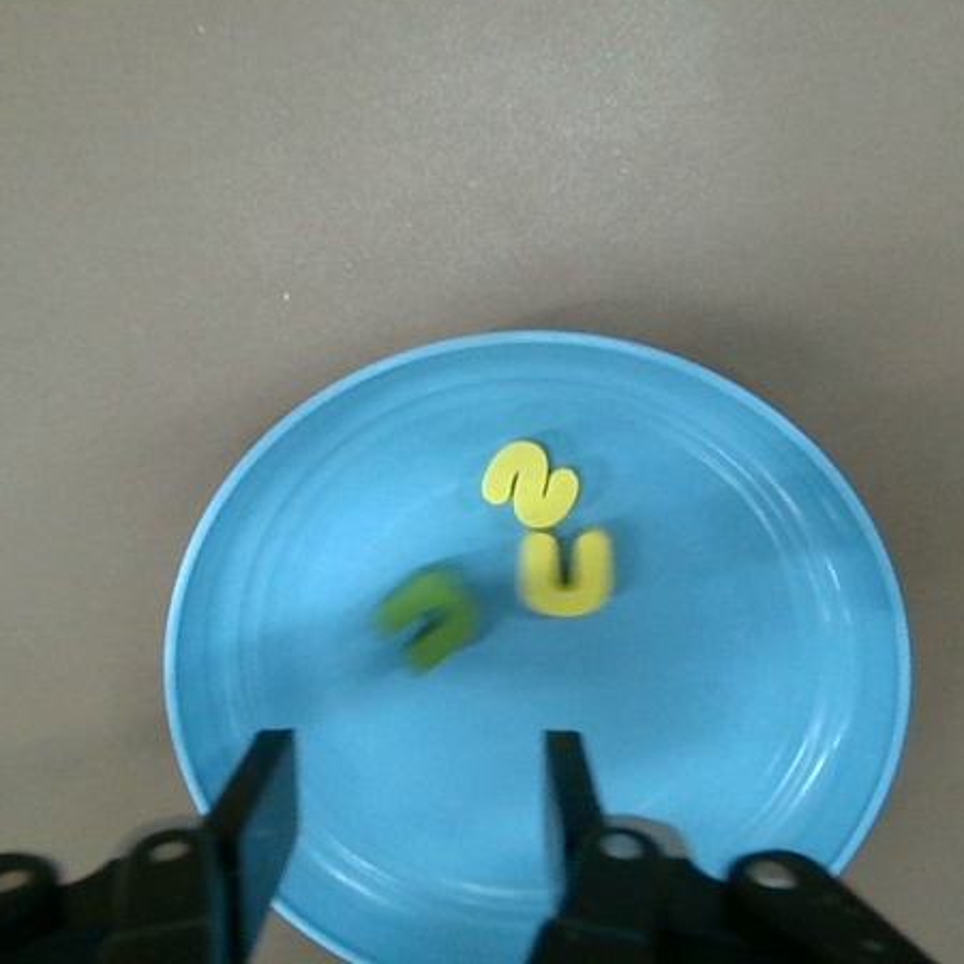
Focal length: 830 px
gripper pushed 0.1 meters where it points... still short of the round mid-blue plate at (718, 667)?
(1) No
(2) Yes
-> (1) No
How far do I shift left or right to line up with the round mid-blue plate at (718, 667)?
(1) 0.080 meters left
(2) 0.080 meters right
-> (2) 0.080 meters right
